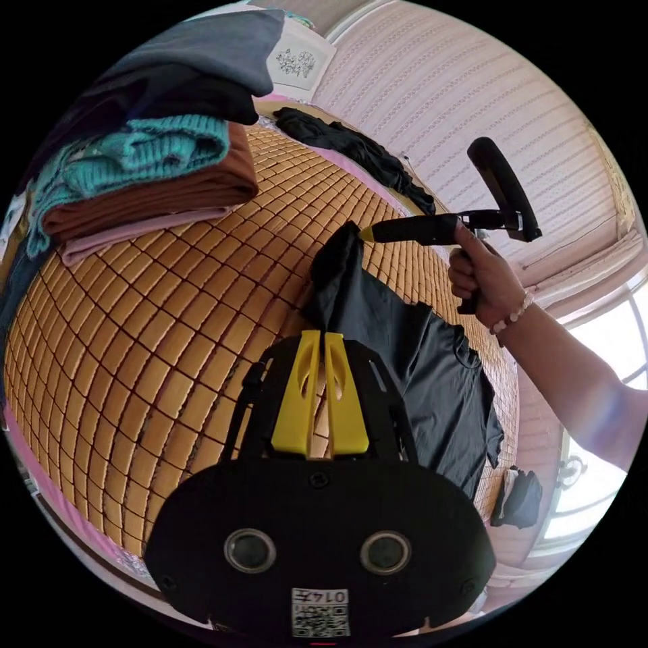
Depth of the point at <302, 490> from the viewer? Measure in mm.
approx. 43 mm
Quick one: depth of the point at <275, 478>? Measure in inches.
approx. 1.8 in
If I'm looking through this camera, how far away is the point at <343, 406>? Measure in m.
approx. 0.075 m
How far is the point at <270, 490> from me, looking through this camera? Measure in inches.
approx. 1.6 in
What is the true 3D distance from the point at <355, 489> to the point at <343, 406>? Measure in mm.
approx. 35 mm
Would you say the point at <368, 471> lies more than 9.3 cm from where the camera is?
no
